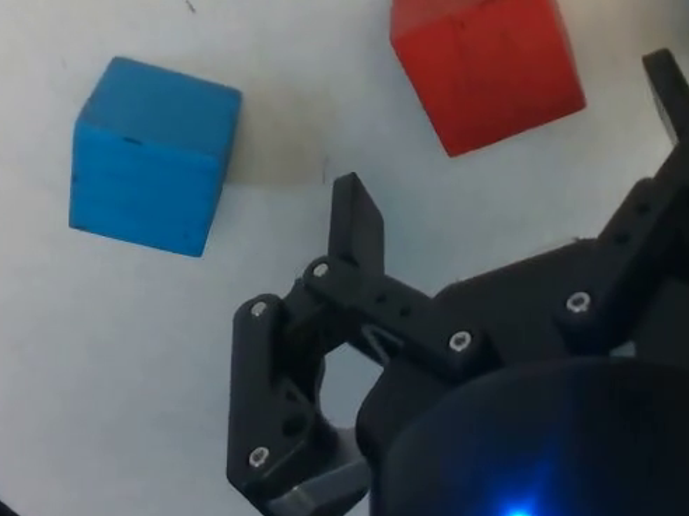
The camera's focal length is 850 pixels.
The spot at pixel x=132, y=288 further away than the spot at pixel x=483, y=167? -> Yes
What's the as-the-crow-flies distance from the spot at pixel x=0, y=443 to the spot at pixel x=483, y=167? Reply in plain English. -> 13.1 inches
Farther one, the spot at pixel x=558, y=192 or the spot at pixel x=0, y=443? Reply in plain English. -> The spot at pixel x=0, y=443 is deeper.
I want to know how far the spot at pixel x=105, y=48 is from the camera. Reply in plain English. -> It's about 12.9 inches away.
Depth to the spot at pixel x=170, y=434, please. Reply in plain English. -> It's roughly 19.1 inches from the lens.
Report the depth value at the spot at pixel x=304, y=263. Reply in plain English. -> The camera is 15.4 inches from the spot at pixel x=304, y=263.
